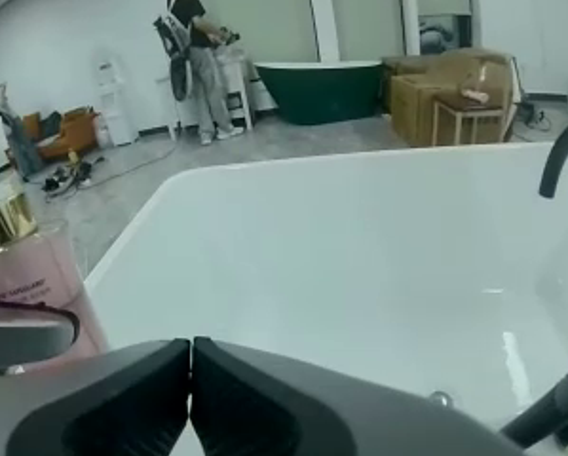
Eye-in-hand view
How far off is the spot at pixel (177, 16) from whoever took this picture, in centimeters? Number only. 207.1
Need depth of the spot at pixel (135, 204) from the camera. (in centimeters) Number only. 193.8
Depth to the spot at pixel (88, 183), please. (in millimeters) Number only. 2398
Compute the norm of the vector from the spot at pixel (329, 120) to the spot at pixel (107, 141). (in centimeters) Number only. 296.5
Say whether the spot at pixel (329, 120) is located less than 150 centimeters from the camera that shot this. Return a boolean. false
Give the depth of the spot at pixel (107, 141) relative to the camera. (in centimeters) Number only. 335.3
